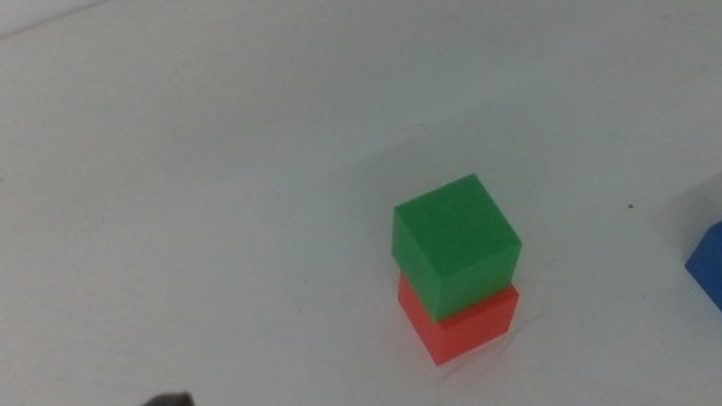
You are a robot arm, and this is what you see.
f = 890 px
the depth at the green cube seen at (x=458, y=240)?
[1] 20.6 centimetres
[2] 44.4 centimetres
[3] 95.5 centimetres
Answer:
[2] 44.4 centimetres
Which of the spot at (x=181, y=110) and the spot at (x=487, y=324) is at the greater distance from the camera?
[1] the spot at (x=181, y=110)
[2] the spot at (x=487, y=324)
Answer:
[1] the spot at (x=181, y=110)
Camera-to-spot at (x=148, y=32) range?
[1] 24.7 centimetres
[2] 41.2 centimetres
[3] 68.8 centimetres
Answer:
[3] 68.8 centimetres
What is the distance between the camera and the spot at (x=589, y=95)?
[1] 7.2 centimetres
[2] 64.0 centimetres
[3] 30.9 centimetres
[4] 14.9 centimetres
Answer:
[2] 64.0 centimetres
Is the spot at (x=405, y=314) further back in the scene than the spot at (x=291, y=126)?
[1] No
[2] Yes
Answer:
[1] No
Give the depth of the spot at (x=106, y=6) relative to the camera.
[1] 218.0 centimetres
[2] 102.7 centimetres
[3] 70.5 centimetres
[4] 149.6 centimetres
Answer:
[3] 70.5 centimetres
